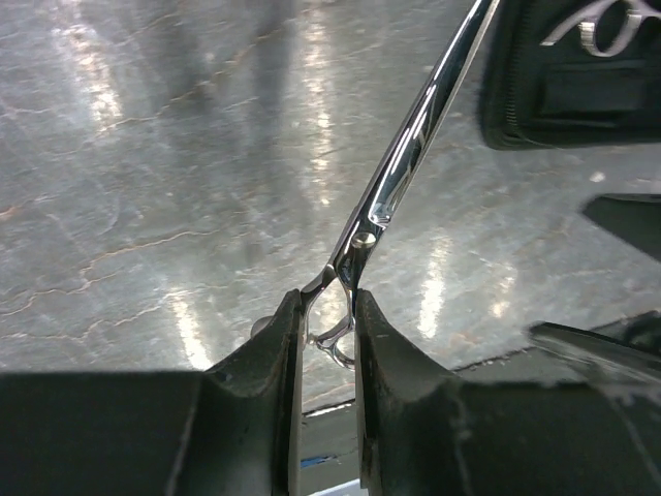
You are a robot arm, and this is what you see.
Operator: What depth would a depth sensor at the camera report for point column 492, row 98?
Robot: 0.168 m.
Operator: Which is closest to the camera between point column 300, row 123 and point column 401, row 307?
Robot: Point column 300, row 123.
Operator: What depth does the camera see point column 37, row 188 at?
Robot: 0.146 m.
Operator: Point column 69, row 311 is further than point column 325, row 56 by how much?
Robot: 0.029 m.
Operator: How far would I have to move to get from point column 401, row 307 to point column 325, row 56 in a straight line?
Robot: 0.150 m.
Operator: From where this photo was taken, how far away is point column 503, row 245?
Robot: 0.242 m.
Operator: How far is point column 492, row 98 to point column 69, row 311?
Robot: 0.206 m.
